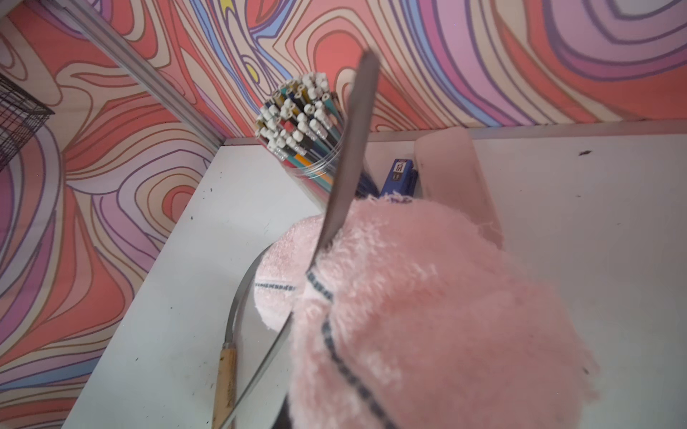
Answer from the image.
For point 160,329 and point 614,127, whose distance to the camera is larger?
point 160,329

At what distance from the camera does point 306,61 appear? A rough figure will do.
38 centimeters

If I'm looking through this camera, how far away is point 217,353? A rough figure will do.
36 centimeters

What's the camera depth reading for point 424,92? A rough figure will do.
35 centimeters

How far away from the viewer does point 263,402 sit? A rough figure will do.
30 centimeters

